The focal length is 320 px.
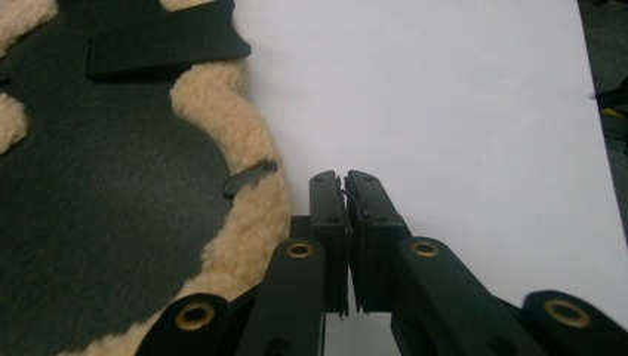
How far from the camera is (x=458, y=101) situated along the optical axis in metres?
0.189

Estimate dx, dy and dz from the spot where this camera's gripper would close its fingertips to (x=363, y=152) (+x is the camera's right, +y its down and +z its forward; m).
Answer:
(0.016, -0.019, 0.050)

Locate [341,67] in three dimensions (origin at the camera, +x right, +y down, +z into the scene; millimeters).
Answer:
(17, -69, 201)

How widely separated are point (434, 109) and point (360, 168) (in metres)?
0.064

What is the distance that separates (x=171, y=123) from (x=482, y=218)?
135 mm

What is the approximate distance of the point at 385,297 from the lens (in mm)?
77

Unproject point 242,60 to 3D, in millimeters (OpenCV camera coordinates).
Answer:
(-33, -54, 148)

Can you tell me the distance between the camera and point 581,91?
20.1cm

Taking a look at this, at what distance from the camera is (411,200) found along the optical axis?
14.7cm

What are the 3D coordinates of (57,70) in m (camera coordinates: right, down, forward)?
(-0.108, -0.045, 0.135)

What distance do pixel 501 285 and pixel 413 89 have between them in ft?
0.384

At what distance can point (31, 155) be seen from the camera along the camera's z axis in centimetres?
9.8

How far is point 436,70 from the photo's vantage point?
0.205 m

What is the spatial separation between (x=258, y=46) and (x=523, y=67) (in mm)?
176

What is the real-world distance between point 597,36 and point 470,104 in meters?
1.838

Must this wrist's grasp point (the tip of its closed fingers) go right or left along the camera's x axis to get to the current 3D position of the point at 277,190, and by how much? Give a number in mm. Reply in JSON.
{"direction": "left", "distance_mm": 19}

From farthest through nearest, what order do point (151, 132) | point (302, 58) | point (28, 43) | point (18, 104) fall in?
1. point (302, 58)
2. point (28, 43)
3. point (18, 104)
4. point (151, 132)

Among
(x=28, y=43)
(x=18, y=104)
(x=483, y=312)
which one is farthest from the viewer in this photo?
(x=28, y=43)

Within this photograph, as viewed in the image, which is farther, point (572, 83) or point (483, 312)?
point (572, 83)

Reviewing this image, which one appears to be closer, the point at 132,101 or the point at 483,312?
the point at 483,312

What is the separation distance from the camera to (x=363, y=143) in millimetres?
166

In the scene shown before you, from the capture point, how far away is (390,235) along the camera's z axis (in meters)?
0.075

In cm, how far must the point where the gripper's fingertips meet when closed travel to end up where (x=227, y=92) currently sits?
6.4

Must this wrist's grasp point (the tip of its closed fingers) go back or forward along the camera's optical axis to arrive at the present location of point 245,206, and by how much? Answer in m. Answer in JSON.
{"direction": "back", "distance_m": 0.023}

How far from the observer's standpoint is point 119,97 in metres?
0.121

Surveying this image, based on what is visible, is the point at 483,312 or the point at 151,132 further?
the point at 151,132

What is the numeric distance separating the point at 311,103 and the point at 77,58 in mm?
113
